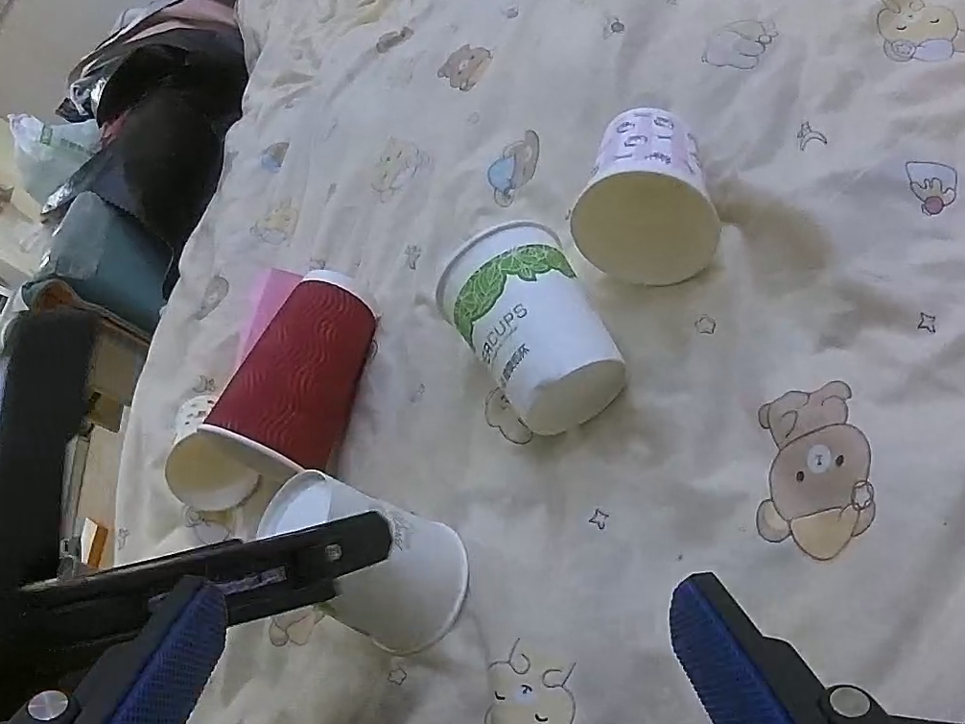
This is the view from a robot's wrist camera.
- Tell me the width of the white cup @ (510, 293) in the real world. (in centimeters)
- 5.6 cm
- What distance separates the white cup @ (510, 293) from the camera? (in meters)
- 0.254 m
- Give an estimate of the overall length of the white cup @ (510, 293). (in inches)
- 3.9 in
